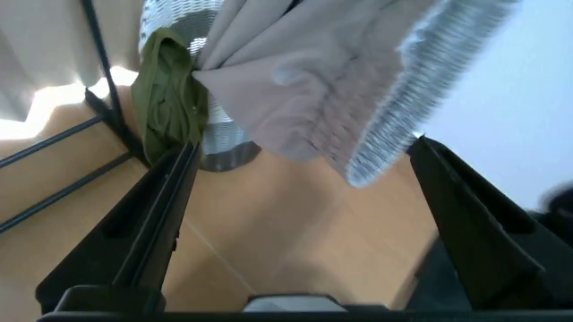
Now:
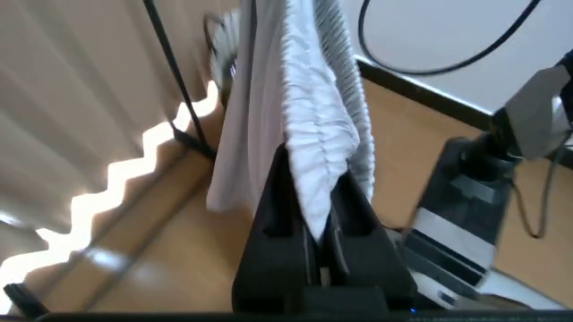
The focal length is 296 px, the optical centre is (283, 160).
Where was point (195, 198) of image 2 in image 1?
[84, 190]
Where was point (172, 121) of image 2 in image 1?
[86, 80]
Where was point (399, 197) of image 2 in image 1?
[351, 248]
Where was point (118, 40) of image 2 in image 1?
out of view
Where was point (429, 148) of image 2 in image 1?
[394, 196]
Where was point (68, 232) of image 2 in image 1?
out of view
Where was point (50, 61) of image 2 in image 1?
out of view
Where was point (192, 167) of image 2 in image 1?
[95, 148]
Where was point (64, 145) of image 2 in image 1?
out of view
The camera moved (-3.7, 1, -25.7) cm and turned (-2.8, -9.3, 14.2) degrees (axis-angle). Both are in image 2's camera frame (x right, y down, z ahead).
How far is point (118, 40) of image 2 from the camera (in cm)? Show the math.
Match in image 1: out of view, so can't triangulate
Depth ~ 89.8 cm
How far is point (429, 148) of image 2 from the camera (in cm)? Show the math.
Match in image 1: (394, 196)
Lens distortion: small
With the camera's turn undone = (394, 196) rotated by (2.8, 9.3, -14.2) degrees = (456, 147)
Parallax in x = 456 - 429 = 27 px
Pixels from centre = 456 - 283 = 173 px
Depth = (focal length * move right - pixels from centre * move ahead) / parallax = (296 * (-3.7) - 173 * (-25.7)) / 27 = (-1095.2 - (-4446.1)) / 27 = 3350.9 / 27 = 124.1 cm
